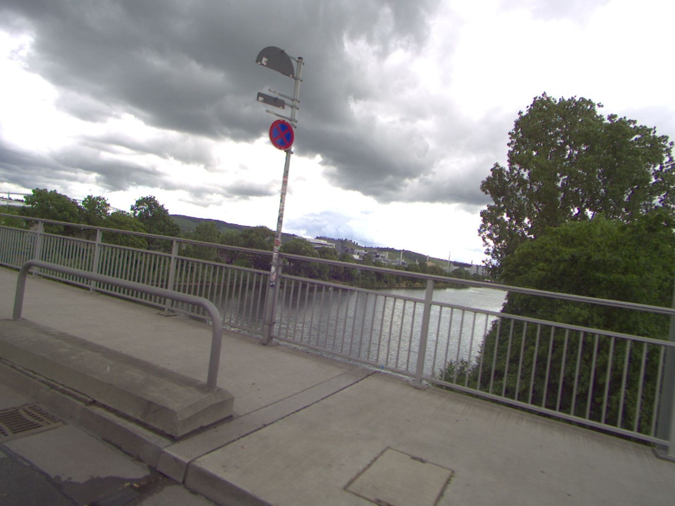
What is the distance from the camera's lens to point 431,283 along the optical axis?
4981 mm

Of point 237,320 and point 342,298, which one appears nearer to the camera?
point 342,298

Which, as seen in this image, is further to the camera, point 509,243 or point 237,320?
point 509,243

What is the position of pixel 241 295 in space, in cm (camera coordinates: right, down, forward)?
(-147, 63, 626)

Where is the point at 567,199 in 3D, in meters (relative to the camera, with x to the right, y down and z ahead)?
(20.27, -4.54, 37.68)

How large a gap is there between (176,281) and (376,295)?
12.4ft

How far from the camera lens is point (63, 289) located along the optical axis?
8.53 m

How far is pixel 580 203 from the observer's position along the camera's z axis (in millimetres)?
37679

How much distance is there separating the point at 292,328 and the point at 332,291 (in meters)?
0.91

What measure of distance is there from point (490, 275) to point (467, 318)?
36.6 metres

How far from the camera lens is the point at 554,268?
1287 cm

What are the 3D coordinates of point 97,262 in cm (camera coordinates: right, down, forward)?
(-479, 18, 815)

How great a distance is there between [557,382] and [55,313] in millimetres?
12696

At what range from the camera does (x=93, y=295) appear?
26.8 feet

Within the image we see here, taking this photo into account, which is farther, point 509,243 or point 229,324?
point 509,243

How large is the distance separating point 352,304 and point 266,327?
1565 millimetres

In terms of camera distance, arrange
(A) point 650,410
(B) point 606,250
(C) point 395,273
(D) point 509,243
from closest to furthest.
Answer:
(C) point 395,273, (A) point 650,410, (B) point 606,250, (D) point 509,243

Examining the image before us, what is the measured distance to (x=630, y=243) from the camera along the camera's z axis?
1298cm

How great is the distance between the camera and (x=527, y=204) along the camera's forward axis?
3401 centimetres

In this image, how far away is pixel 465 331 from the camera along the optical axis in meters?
4.78

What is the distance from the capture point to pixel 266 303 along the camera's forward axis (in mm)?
5954

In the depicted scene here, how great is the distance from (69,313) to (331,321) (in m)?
4.29

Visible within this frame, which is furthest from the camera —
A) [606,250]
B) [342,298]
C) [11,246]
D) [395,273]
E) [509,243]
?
[509,243]
